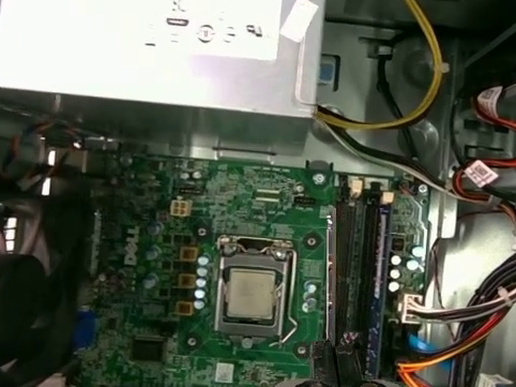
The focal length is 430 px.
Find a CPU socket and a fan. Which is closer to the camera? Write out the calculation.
CPU socket: pixel (256, 266), depth ≈ 28.7 cm
Fan: pixel (27, 248), depth ≈ 20.2 cm
Comparison: 20.2 < 28.7
Closer: fan
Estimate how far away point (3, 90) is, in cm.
15.4
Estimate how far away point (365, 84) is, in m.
0.308
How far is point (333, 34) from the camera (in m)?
0.308
